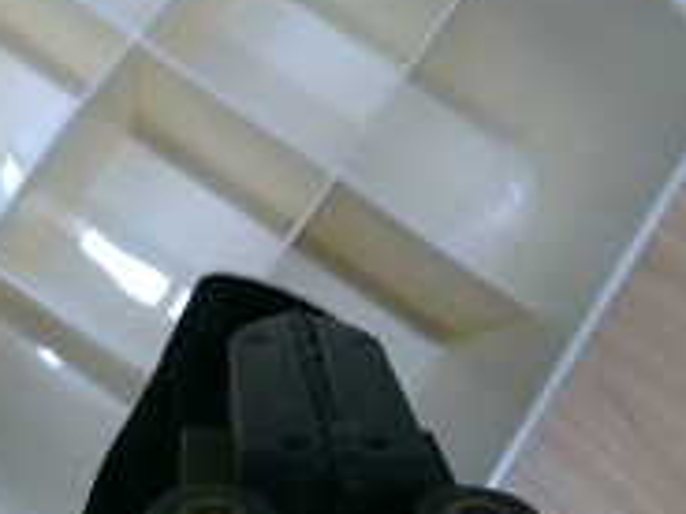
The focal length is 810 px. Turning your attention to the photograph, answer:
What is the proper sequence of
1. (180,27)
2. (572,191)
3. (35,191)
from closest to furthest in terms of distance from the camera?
(35,191) < (180,27) < (572,191)

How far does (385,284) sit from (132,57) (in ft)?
0.305

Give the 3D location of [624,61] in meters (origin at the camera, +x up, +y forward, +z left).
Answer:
(0.045, 0.206, -0.065)

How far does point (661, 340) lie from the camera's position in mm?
258

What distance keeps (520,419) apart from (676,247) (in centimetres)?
12.7

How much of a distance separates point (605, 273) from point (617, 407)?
0.292 feet

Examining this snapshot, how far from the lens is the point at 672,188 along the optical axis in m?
0.177

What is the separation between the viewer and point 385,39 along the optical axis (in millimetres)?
249

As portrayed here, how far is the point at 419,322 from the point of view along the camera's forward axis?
23.7 centimetres

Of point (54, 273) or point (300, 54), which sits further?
point (300, 54)

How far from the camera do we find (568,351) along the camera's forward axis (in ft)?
0.545

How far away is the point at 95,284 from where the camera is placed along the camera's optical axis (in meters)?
0.221

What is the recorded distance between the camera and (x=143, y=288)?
0.224 m

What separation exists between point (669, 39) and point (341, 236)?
0.287ft

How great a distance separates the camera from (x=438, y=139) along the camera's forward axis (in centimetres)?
25.4

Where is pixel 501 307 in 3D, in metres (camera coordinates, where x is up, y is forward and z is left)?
(-0.013, 0.205, -0.038)

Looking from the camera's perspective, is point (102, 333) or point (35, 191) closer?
point (35, 191)

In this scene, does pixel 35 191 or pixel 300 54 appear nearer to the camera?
pixel 35 191

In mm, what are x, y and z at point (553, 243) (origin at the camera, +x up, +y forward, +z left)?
(3, 228, -55)

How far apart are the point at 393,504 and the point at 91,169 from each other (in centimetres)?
16.8

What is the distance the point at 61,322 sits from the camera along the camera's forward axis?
18.9cm

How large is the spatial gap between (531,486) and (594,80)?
4.44 inches

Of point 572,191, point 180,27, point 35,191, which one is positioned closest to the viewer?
point 35,191
